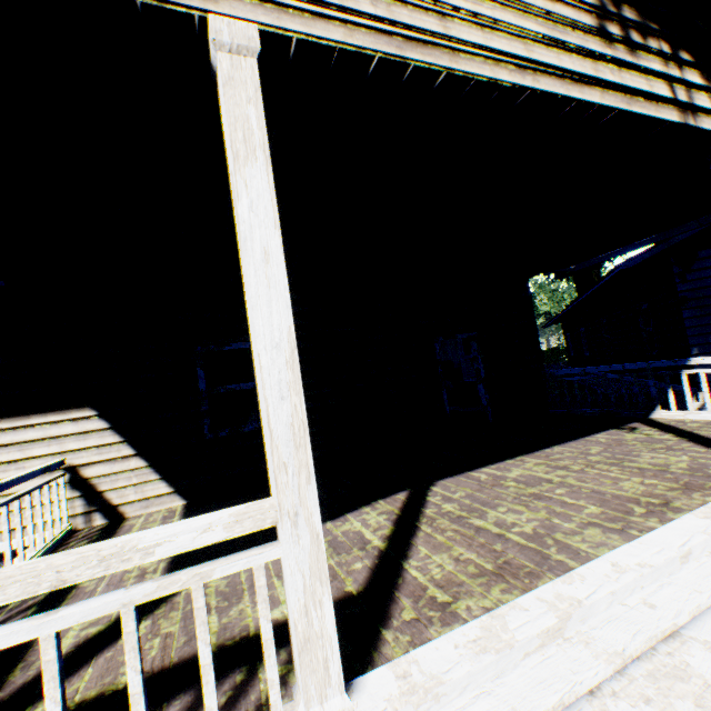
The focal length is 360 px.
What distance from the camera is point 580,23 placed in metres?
2.95

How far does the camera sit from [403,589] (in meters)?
2.64

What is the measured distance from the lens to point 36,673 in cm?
233

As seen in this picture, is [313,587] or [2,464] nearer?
[313,587]

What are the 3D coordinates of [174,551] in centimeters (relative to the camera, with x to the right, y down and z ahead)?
(-77, 84, 151)

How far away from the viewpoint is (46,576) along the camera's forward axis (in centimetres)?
135

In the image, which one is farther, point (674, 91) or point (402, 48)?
point (674, 91)

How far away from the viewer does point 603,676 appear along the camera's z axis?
5.77ft

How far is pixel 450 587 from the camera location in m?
2.59

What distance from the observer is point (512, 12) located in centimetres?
265

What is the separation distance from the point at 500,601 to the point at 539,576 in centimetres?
42

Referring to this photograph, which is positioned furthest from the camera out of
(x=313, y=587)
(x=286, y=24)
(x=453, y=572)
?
(x=453, y=572)

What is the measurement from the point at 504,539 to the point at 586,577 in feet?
2.77

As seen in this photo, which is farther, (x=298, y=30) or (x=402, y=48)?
(x=402, y=48)

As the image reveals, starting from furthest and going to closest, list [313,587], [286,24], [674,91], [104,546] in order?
1. [674,91]
2. [286,24]
3. [313,587]
4. [104,546]

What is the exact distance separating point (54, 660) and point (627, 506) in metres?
4.30

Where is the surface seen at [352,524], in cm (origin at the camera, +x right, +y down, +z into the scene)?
(-3, 189, 396)

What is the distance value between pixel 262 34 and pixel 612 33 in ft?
10.5

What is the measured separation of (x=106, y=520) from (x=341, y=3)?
6.81 meters

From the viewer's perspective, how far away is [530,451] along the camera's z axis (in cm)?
582

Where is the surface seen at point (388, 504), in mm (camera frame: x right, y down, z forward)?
(405, 1849, 4398)

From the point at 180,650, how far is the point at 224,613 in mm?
370

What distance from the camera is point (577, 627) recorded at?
6.73 feet
